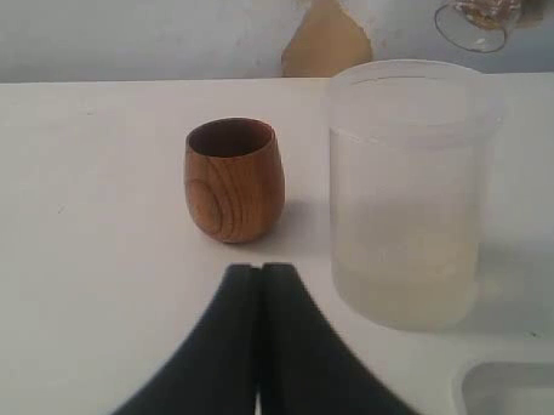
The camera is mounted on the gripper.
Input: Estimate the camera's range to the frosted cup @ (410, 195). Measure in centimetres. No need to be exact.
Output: 32 cm
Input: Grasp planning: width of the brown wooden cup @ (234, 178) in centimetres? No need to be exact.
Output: 7 cm
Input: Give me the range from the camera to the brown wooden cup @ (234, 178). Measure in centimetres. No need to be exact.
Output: 40 cm
